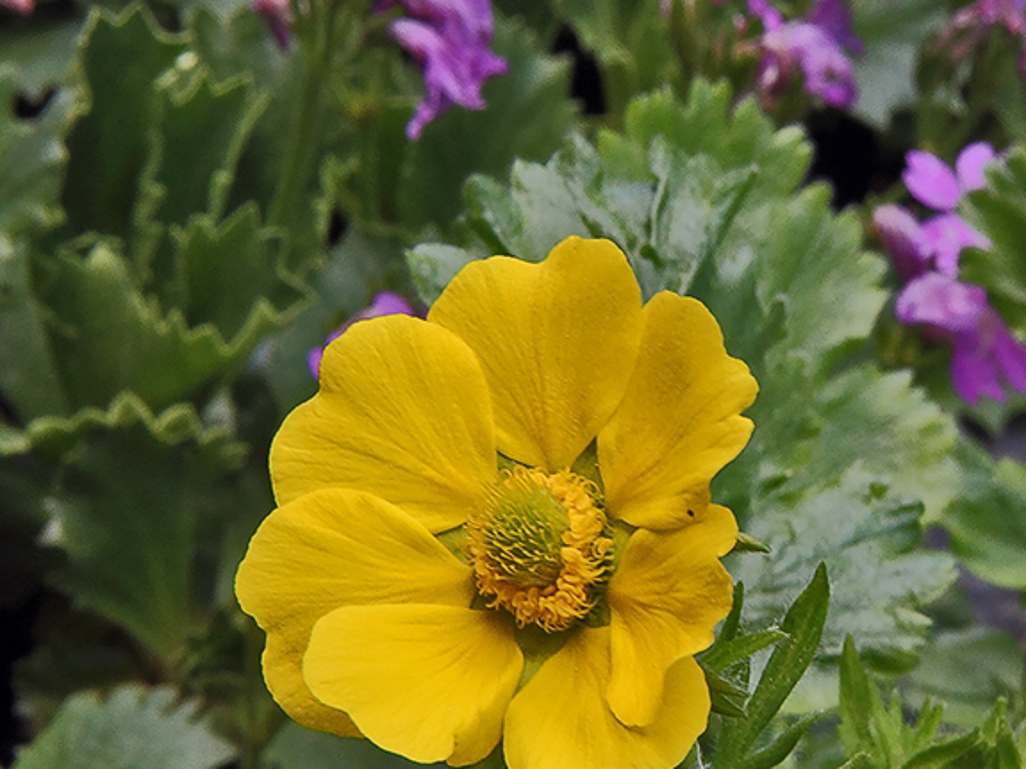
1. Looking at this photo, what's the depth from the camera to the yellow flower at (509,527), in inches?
6.3
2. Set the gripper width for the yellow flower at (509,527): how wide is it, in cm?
3.6
